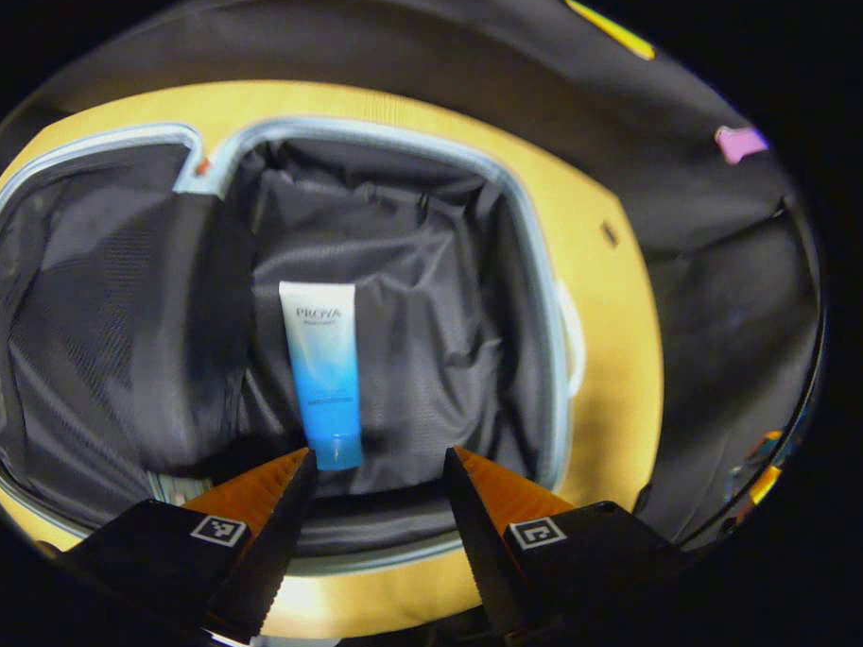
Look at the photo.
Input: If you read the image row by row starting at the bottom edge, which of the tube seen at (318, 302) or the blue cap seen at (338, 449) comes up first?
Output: The blue cap.
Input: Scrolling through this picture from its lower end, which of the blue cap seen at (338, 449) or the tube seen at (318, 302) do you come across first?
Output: The blue cap.
